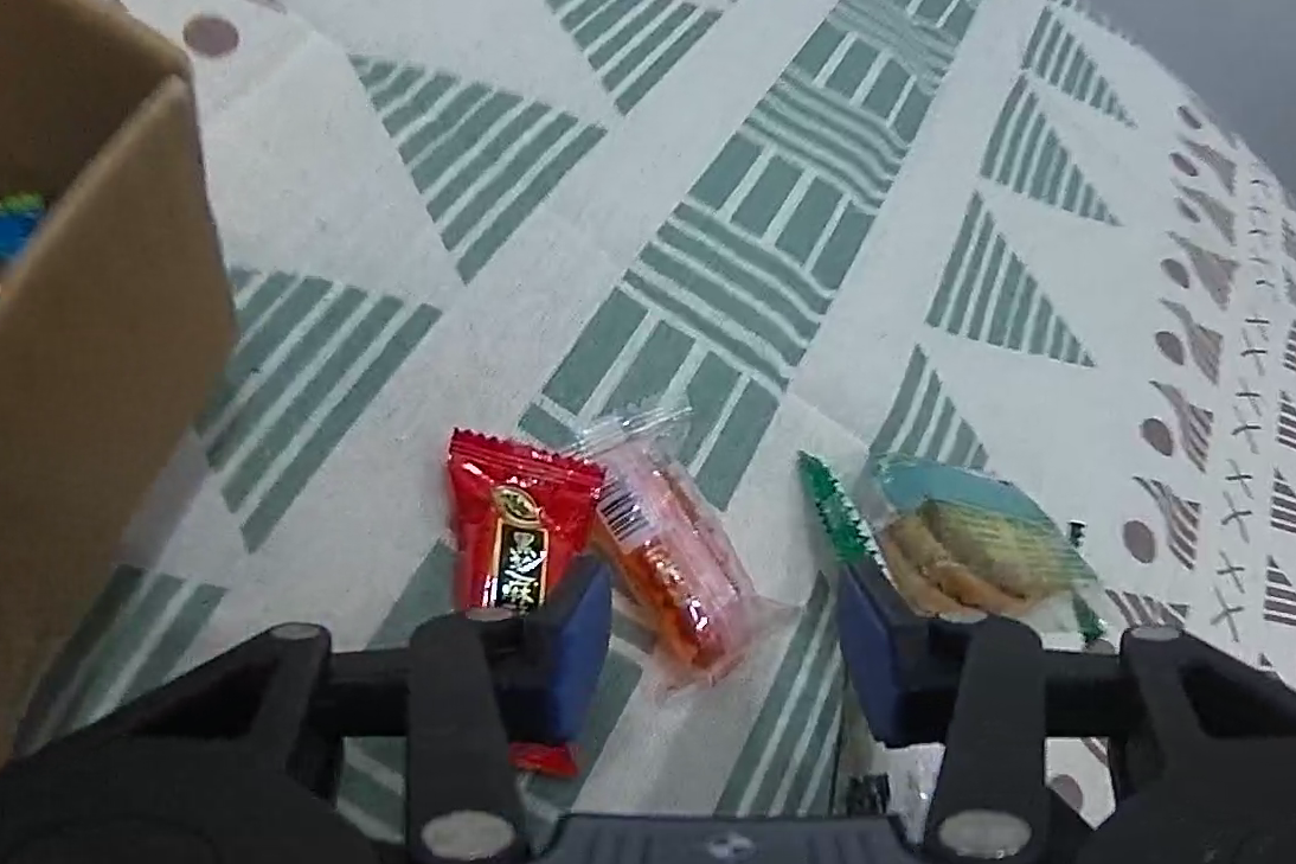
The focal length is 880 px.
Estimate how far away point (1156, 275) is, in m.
0.338
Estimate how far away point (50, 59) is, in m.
0.094
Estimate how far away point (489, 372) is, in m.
0.198
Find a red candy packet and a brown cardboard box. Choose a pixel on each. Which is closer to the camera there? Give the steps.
Red candy packet: pixel (521, 504), depth ≈ 17.3 cm
Brown cardboard box: pixel (68, 402), depth ≈ 9.2 cm
Compare the depths: 9.2 < 17.3
Closer: brown cardboard box
